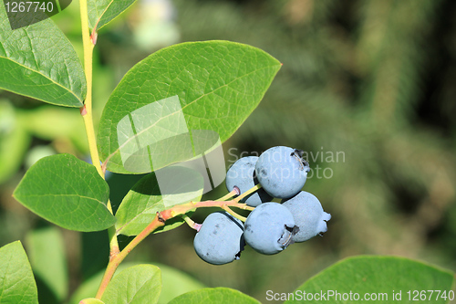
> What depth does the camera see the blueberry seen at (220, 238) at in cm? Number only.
16
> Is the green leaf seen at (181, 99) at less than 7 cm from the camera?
No
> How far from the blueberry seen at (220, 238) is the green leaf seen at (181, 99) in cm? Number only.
4
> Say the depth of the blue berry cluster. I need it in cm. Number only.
16
